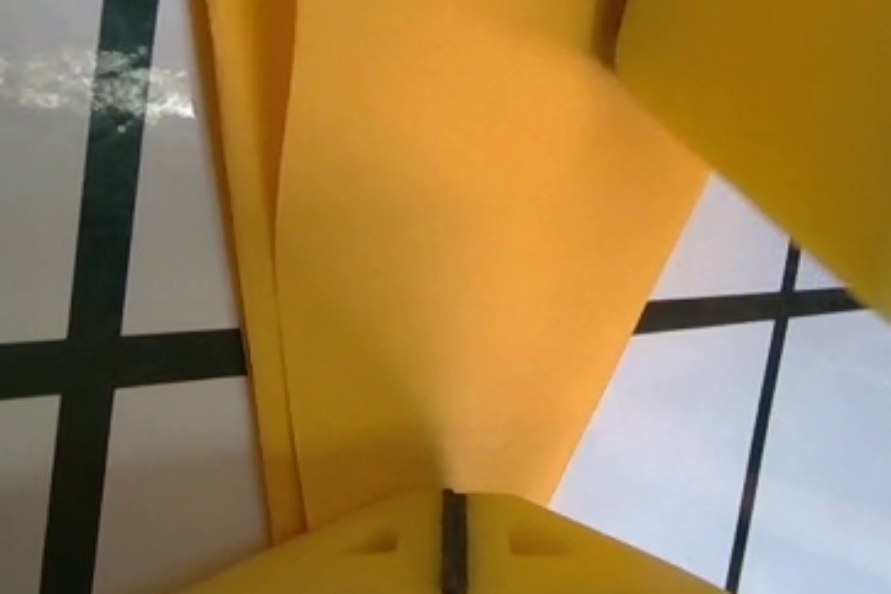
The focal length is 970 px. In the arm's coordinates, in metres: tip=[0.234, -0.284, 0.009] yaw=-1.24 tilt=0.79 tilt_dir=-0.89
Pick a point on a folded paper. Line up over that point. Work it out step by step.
Folded paper: at (445, 182)
Spot straight below the gripper: (433, 528)
Offset right in the image ≈ 0.000 m
Offset up in the image ≈ 0.035 m
Image right, in the arm's axes = (cos(yaw), sin(yaw)) = (cos(-1.24), sin(-1.24)) = (0.325, -0.946)
Image up, in the arm's axes = (-sin(yaw), cos(yaw)) = (0.946, 0.325)
Move = offset right × image right + offset up × image up = 0.000 × (0.325, -0.946) + 0.035 × (0.946, 0.325) = (0.033, 0.011) m
Goal = tip + move = (0.234, -0.284) + (0.033, 0.011) = (0.267, -0.273) m
Distance to move = √(0.033² + 0.011²) = 0.035 m
Already lined up (within 0.02 m)? 0.035 ≥ 0.02, so no
